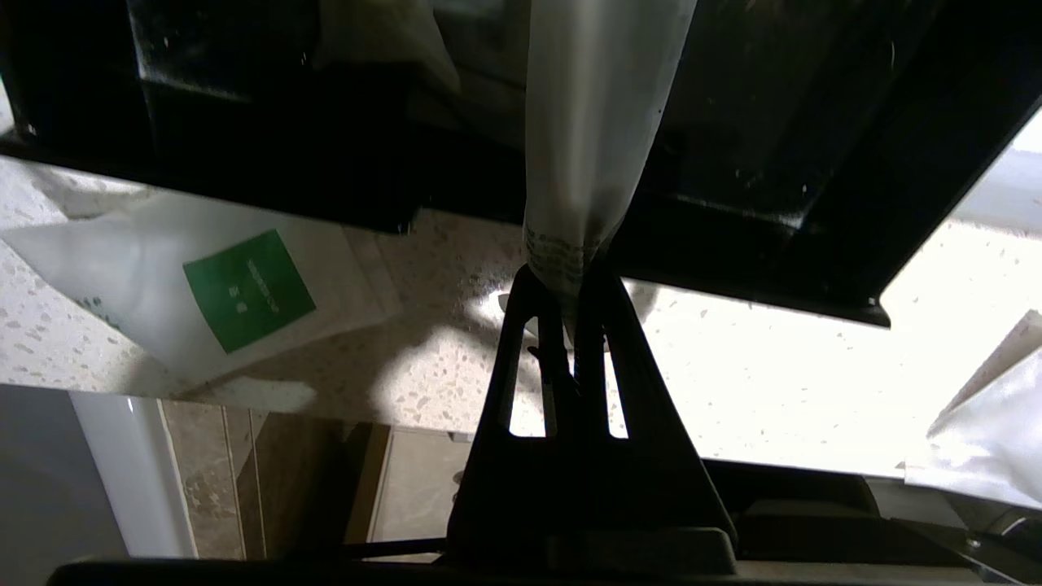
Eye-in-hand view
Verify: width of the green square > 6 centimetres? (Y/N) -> N.
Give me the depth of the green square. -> ~15.0 centimetres.
